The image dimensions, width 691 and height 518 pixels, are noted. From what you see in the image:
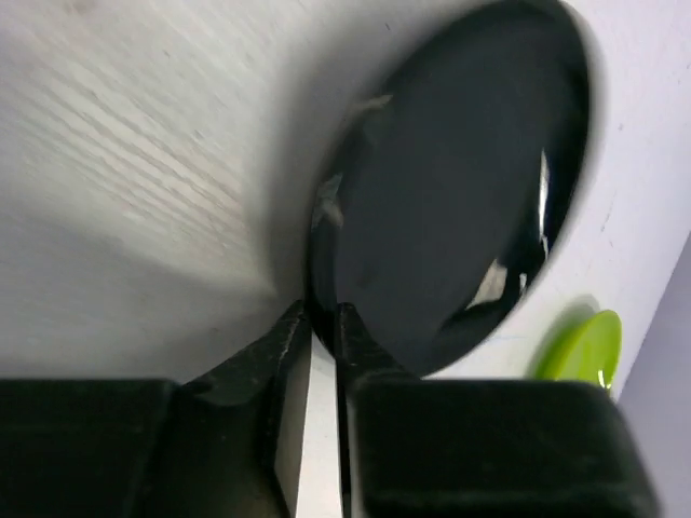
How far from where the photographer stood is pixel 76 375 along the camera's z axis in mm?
110

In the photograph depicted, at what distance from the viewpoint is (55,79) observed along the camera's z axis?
92 mm

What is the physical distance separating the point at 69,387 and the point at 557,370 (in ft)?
1.05

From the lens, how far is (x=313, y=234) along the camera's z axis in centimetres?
14.5

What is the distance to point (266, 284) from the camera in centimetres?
14.1

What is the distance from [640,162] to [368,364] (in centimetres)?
37.6

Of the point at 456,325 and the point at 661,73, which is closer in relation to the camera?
the point at 456,325

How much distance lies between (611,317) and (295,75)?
33.3cm

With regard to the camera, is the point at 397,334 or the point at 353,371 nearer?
the point at 353,371

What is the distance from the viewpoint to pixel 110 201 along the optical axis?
0.10 metres

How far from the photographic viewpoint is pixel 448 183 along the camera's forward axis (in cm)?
17.6

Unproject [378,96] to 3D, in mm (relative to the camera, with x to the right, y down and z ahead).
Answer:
(14, -58, 148)

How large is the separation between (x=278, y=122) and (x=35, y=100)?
6.1cm

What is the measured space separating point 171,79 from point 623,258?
0.42 m

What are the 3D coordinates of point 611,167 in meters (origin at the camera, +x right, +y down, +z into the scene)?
(0.204, -0.071, 0.312)

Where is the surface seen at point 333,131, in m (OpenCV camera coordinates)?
(-0.001, -0.044, 0.141)

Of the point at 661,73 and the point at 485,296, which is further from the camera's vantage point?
the point at 661,73

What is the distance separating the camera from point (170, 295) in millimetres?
121

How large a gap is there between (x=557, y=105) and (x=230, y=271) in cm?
18.1

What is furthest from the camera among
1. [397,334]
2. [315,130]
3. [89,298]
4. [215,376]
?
[397,334]

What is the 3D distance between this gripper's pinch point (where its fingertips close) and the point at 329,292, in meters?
0.007

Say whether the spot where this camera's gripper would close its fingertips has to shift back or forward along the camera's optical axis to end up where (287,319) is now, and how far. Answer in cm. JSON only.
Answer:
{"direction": "back", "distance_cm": 2.8}

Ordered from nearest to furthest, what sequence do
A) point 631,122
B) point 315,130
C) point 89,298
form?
1. point 89,298
2. point 315,130
3. point 631,122

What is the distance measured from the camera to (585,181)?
0.29 metres

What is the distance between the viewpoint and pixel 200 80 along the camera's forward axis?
11.1 centimetres

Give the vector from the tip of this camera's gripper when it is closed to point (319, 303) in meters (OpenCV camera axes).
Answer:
(-0.001, -0.002, 0.001)

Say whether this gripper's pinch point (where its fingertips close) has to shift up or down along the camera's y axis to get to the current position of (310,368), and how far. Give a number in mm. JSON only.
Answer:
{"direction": "down", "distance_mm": 23}
